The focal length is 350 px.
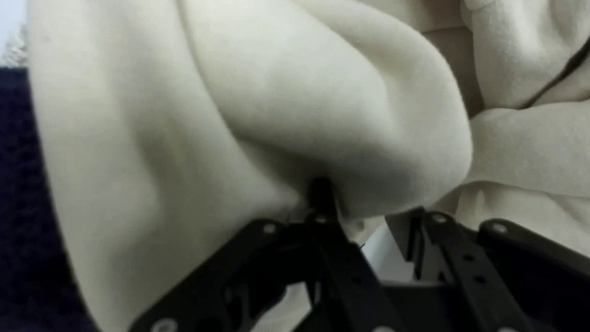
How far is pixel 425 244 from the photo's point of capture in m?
0.123

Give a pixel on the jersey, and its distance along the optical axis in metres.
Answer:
[319, 95], 0.120 metres

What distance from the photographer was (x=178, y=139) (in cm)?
12.2

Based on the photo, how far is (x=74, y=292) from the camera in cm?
13.8

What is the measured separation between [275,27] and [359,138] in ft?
0.155

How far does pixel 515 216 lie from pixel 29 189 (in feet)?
0.801

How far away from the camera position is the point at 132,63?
0.382 feet

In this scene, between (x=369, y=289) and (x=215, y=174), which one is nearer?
(x=369, y=289)

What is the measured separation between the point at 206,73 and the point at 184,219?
5.4cm

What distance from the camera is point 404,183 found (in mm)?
131

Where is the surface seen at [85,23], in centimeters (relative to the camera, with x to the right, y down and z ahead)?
(-6.7, -4.5, 11.3)

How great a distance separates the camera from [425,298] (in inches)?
3.58

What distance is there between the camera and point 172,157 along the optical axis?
0.125 metres

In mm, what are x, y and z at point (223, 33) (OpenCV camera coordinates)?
(-23, -43, 116)

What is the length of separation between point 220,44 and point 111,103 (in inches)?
1.63

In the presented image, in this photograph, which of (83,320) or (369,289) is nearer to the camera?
(369,289)

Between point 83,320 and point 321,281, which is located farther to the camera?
point 83,320

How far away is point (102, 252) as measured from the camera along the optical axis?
0.400ft
